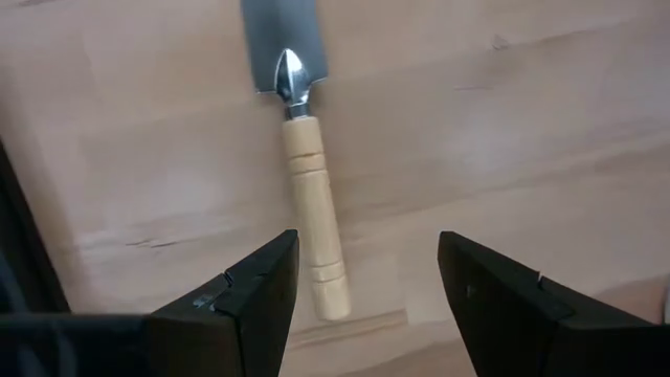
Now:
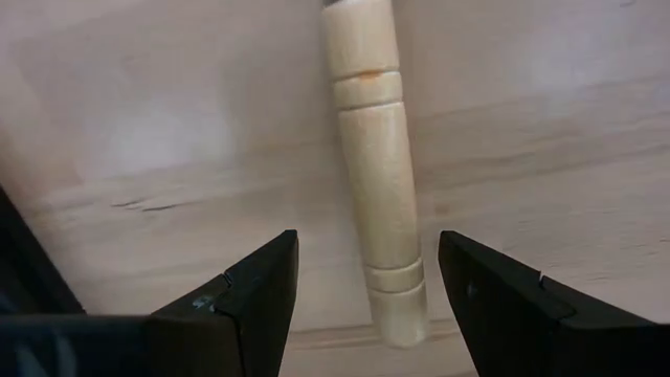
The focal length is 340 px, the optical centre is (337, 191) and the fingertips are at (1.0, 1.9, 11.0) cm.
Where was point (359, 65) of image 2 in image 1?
[303, 150]
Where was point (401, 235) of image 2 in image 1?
[331, 245]
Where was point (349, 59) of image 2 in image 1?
[297, 147]
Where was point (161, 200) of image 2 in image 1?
[166, 239]
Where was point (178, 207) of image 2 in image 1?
[178, 244]
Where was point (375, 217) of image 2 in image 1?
[312, 236]
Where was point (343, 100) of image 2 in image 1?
[295, 168]
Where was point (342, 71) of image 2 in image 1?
[294, 154]
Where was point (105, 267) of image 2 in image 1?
[111, 295]
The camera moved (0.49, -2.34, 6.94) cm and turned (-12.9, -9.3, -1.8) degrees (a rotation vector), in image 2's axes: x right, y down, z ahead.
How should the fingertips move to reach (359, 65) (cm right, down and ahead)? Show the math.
Same point in image 1: (303, 150)
Lens distortion: small
Without the rotation = (303, 150) rotated by (12.9, 9.3, 1.8) degrees = (361, 69)
Parallax in y = 69 - 65 = 4 px, too small to triangulate
Depth by eye ≈ 9.1 cm
Right of the camera = (x - centre x) * depth / focal length = (359 - 337) * 9.1 / 340 = 0.6 cm
Down from the camera = (y - centre y) * depth / focal length = (65 - 191) * 9.1 / 340 = -3.4 cm
From the fingertips = (right, down, depth) - fingertips = (0.6, -3.4, 9.1) - (1.0, 1.9, 11.0) = (-0.4, -5.3, -1.9) cm
Between the fingers? no
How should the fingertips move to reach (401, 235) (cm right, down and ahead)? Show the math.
Same point in image 1: (331, 245)
Lens distortion: small
Without the rotation = (331, 245) rotated by (12.9, 9.3, 1.8) degrees = (386, 169)
Parallax in y = 169 - 235 = -66 px
Pixels from centre = 169 - 191 = -22 px
Depth = (focal length * move down - pixels from centre * move ahead) / parallax = (340 * (-2.34) - (-22) * 6.94) / (-66) = (-795.6 - (-152.68)) / (-66) = -642.92 / (-66) = 9.7 cm
Right of the camera = (x - centre x) * depth / focal length = (401 - 337) * 9.7 / 340 = 1.8 cm
Down from the camera = (y - centre y) * depth / focal length = (235 - 191) * 9.7 / 340 = 1.3 cm
From the fingertips = (right, down, depth) - fingertips = (1.8, 1.3, 9.7) - (1.0, 1.9, 11.0) = (0.8, -0.6, -1.3) cm
Between the fingers? maybe
